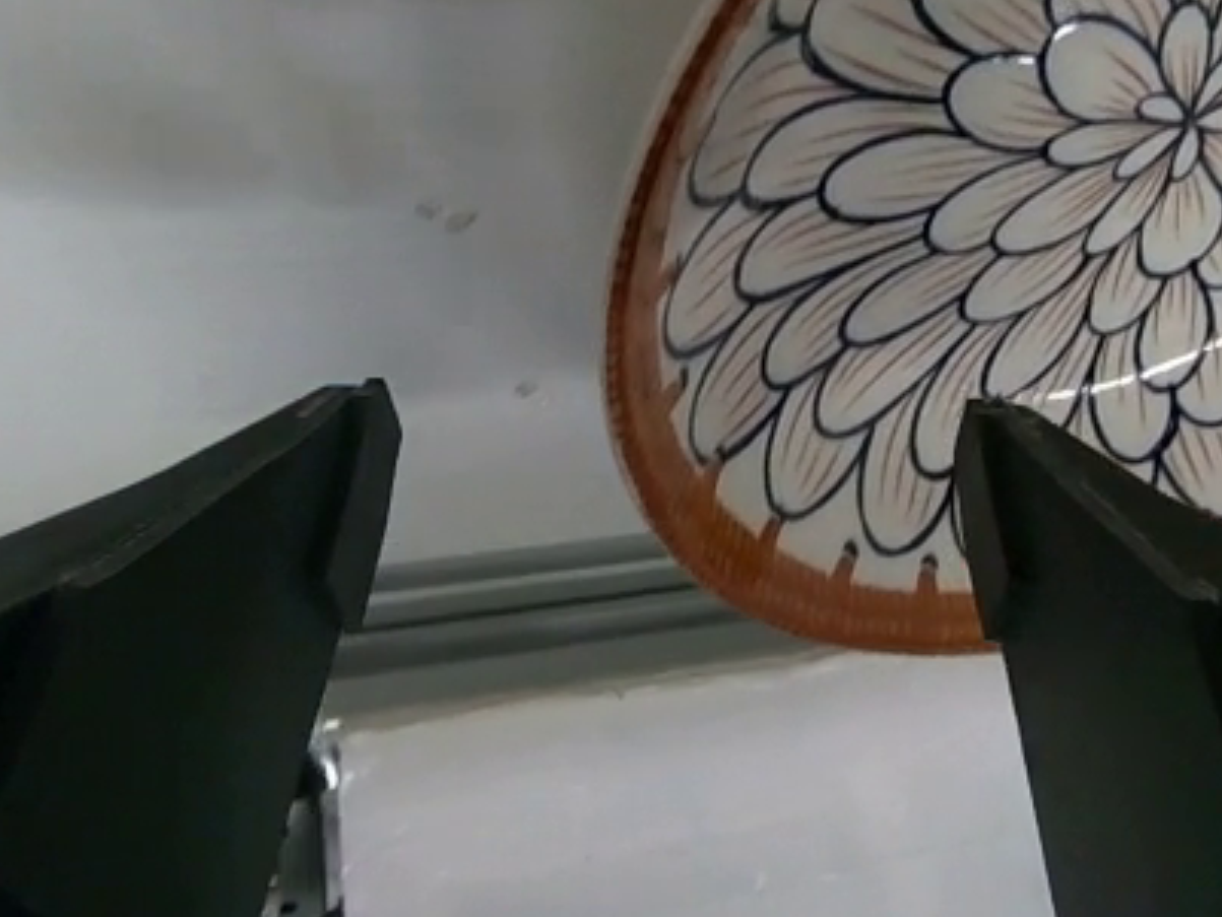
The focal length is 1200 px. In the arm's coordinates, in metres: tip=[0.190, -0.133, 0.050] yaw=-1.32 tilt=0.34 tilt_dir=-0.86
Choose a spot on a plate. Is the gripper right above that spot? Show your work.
Plate: at (1193, 71)
Spot straight below the gripper: (650, 375)
Error right in the image ≈ 0.092 m
Error up in the image ≈ 0.014 m
Image right, in the arm's axes = (cos(yaw), sin(yaw)) = (cos(-1.32), sin(-1.32)) = (0.248, -0.969)
Image up, in the arm's axes = (-sin(yaw), cos(yaw)) = (0.969, 0.248)
Move = error right × image right + error up × image up = 0.092 × (0.248, -0.969) + 0.014 × (0.969, 0.248) = (0.036, -0.086) m
Target = tip + move = (0.190, -0.133) + (0.036, -0.086) = (0.226, -0.219) m
Distance to move = √(0.036² + (-0.086)²) = 0.093 m
Lined up (within 0.02 m)? 0.093 ≥ 0.02, so no
